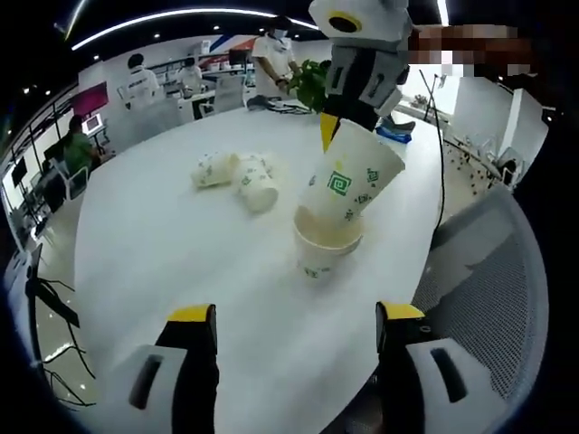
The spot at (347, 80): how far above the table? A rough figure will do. 23 centimetres
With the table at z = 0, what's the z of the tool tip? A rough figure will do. 11 centimetres
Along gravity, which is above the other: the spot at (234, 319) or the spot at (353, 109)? the spot at (353, 109)
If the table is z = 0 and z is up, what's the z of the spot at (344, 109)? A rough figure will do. 20 centimetres
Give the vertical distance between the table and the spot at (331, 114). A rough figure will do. 19 centimetres
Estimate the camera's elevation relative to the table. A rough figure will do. 23 centimetres
